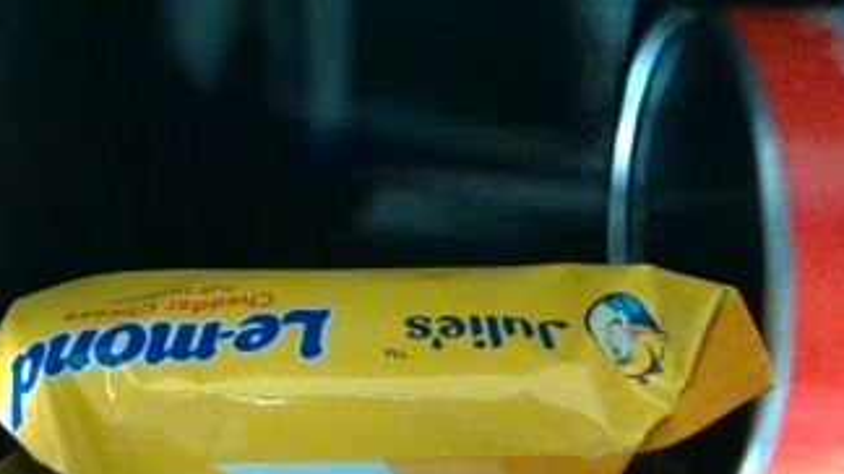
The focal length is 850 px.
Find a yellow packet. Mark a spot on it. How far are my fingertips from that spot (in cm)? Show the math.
Where the fingertips would meet: pixel (330, 434), depth ≈ 9.5 cm
Yellow packet: pixel (326, 433), depth ≈ 7.2 cm
Ahead = object depth - fingertip depth = 7.2 - 9.5 = -2.3 cm
Right of the fingertips ≈ 0.0 cm
Down from the fingertips ≈ -0.8 cm
Straight-line distance = √(ahead² + right² + down²) = √((-2.3)² + 0.0² + (-0.8)²) = 2.4 cm
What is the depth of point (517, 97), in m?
0.145
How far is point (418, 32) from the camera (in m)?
0.142
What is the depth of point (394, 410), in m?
0.072
